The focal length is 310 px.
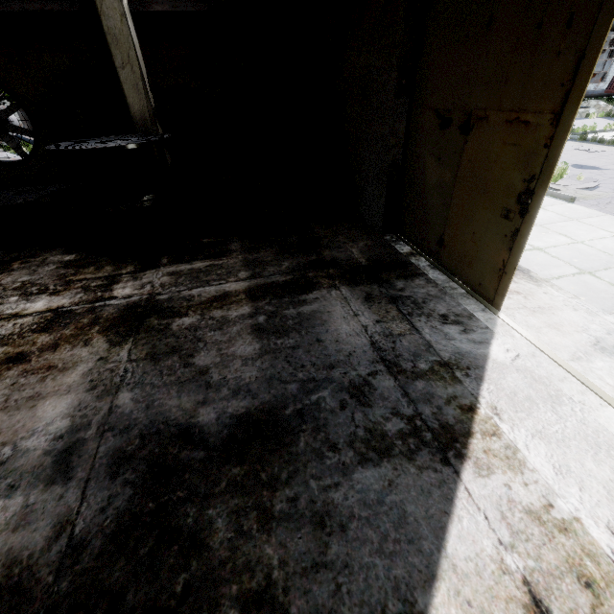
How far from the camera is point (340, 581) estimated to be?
5.96 ft

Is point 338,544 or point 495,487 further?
point 495,487

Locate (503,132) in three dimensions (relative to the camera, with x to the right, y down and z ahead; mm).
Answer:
(2122, -1883, 3320)

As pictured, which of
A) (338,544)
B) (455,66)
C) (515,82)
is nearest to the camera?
(338,544)

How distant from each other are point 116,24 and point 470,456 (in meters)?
8.73

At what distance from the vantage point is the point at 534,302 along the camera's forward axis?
4266mm

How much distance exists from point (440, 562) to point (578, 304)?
171 inches

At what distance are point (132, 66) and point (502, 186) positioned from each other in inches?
281

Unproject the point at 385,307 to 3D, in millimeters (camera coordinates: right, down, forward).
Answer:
(1027, 6, 4031)

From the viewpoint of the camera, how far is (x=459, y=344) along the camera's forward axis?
11.1ft

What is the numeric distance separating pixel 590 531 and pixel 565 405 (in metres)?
1.05

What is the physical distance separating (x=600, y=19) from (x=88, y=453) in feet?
17.4

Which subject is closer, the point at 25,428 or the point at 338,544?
the point at 338,544

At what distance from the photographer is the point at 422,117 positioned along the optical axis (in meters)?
4.60

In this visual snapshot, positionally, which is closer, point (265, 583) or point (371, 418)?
point (265, 583)

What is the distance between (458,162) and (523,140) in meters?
0.98

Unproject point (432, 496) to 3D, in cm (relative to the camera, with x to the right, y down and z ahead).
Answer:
(88, 134, 217)

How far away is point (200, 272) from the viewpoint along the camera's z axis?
505 cm

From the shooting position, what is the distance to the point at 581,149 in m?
13.7

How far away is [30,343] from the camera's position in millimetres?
3762

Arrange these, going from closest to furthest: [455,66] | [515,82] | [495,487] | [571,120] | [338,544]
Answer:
[338,544], [495,487], [571,120], [515,82], [455,66]

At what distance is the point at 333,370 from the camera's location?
3174 mm

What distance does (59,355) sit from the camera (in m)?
3.56
